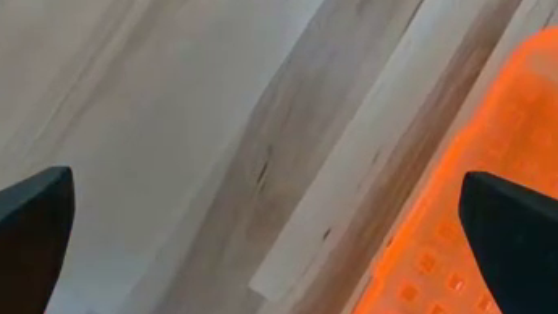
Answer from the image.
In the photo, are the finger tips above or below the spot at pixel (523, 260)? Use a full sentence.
In the photo, the finger tips are above the spot at pixel (523, 260).
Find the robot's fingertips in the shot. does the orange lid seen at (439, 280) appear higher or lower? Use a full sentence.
In the shot, the orange lid seen at (439, 280) appears lower than the robot's fingertips.
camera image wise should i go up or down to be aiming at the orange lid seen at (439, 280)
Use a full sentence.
To point straight at the orange lid seen at (439, 280), the robot's hand shifts in its camera picture down.
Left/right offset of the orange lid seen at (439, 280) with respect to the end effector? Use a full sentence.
With respect to the gripper tips, the lateral displacement of the orange lid seen at (439, 280) is 0.088 m to the right.
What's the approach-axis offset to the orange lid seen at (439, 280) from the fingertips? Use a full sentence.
Depth-wise, along the approach, the orange lid seen at (439, 280) lies in front of the fingers by 0.109 m.
